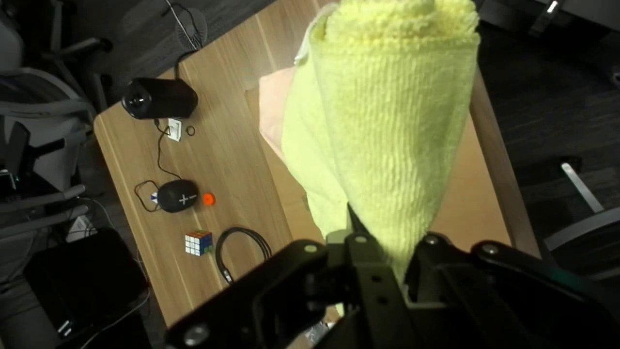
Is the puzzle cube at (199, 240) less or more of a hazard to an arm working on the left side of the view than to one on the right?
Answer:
more
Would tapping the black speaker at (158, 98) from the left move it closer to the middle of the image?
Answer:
yes
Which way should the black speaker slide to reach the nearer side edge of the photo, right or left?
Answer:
left
